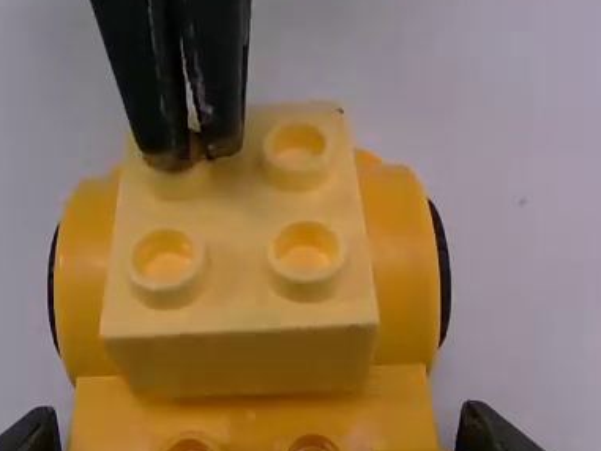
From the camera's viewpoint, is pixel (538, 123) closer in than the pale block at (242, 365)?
Nope.
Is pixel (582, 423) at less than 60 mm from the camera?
Nope.
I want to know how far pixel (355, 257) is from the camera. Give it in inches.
3.0 in.
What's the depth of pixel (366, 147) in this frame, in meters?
0.140 m.
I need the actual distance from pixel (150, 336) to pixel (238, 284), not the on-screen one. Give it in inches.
0.5 in.
